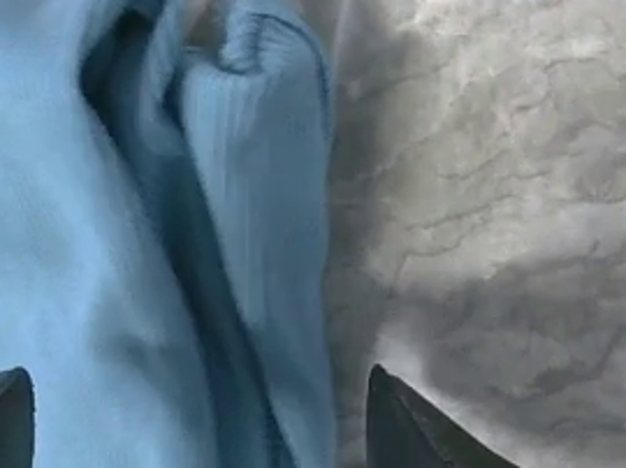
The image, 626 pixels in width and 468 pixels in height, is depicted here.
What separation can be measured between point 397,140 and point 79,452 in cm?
8.6

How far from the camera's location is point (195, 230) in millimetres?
155

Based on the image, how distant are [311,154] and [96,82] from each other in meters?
0.038

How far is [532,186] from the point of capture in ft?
0.458

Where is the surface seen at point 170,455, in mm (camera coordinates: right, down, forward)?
(-26, 40, 160)

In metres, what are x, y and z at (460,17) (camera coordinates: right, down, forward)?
(0.021, -0.032, 0.137)

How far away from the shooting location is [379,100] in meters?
0.147

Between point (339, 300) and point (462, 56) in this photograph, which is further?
point (339, 300)

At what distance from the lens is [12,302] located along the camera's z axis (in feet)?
0.574

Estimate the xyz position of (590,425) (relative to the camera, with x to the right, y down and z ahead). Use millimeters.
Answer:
(43, 30, 146)

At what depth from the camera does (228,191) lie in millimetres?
140

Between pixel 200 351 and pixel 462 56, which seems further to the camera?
pixel 200 351

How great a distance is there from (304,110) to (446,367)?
0.049 metres

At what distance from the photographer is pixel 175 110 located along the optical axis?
147 mm

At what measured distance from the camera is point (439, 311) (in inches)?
6.00

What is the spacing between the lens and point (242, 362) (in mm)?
161

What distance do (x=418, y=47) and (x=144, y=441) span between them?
0.083 meters

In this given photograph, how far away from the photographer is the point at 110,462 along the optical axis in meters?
0.168

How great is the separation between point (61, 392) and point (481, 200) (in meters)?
0.087
